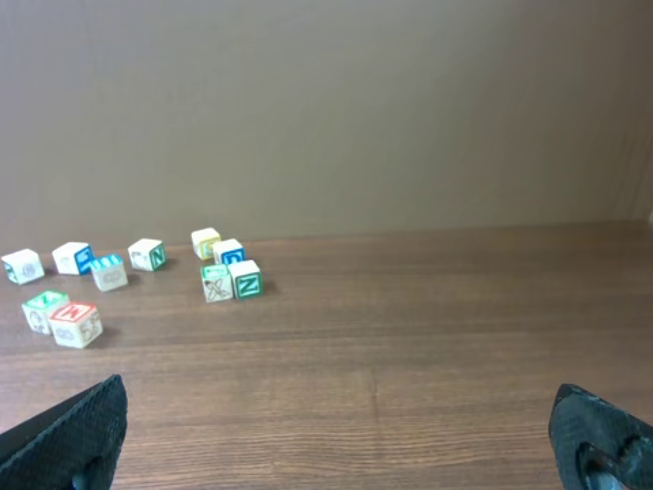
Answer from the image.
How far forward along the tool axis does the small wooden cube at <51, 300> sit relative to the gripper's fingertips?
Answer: 29.9 cm
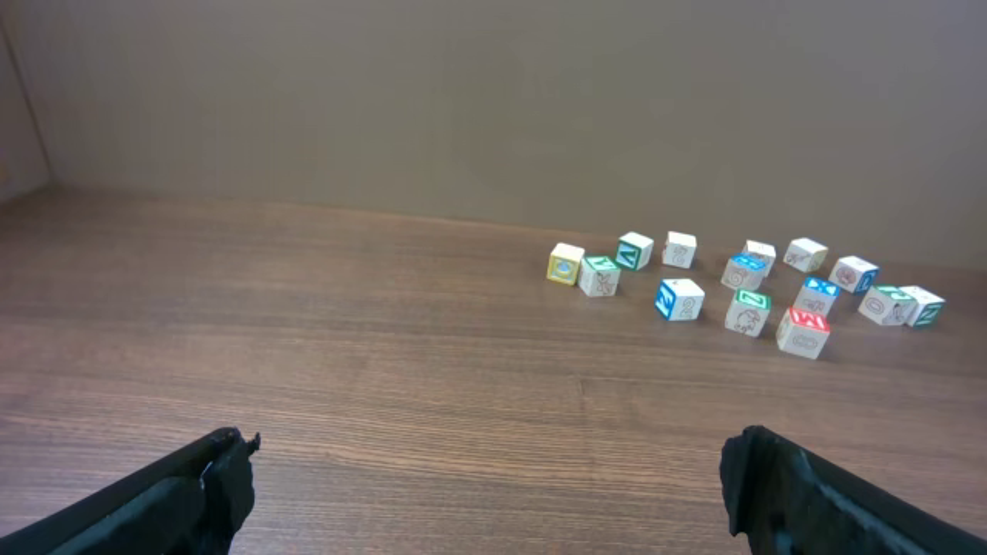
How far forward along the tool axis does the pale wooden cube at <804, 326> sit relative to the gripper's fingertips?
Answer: 29.8 cm
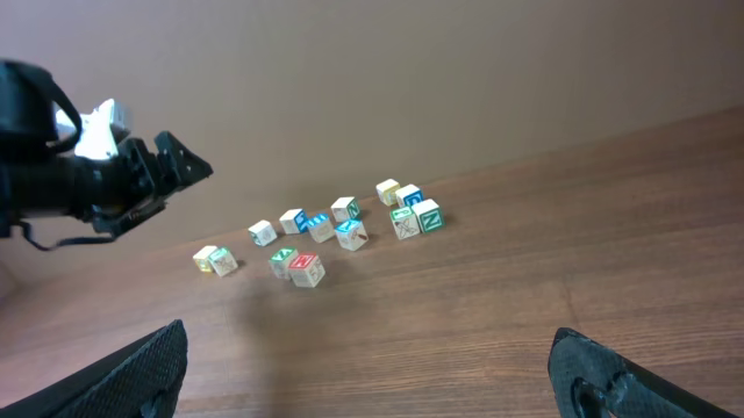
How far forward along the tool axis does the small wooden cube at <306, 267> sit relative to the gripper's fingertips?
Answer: 31.1 cm
